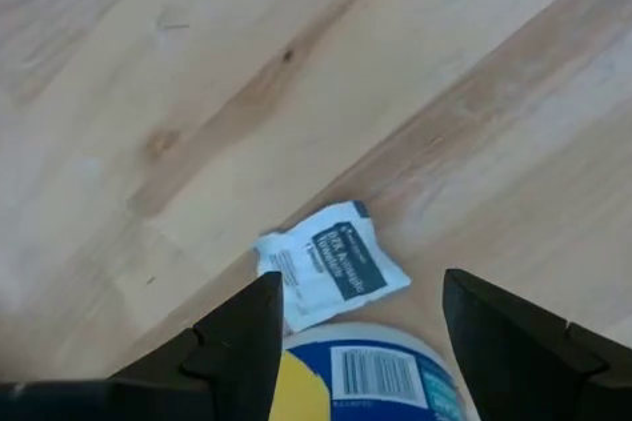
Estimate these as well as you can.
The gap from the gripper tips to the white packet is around 68mm.
